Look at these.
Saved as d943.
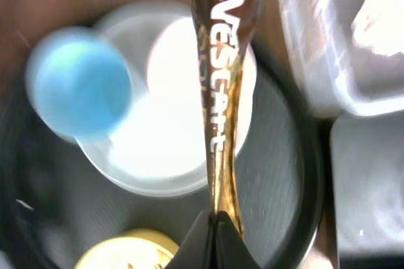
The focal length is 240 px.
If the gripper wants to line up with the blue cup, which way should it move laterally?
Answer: left
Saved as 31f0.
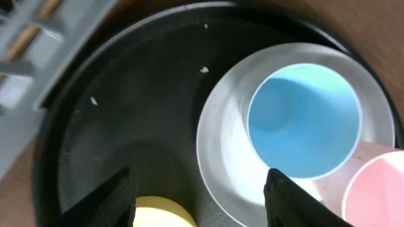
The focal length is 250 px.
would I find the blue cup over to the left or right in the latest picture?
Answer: right
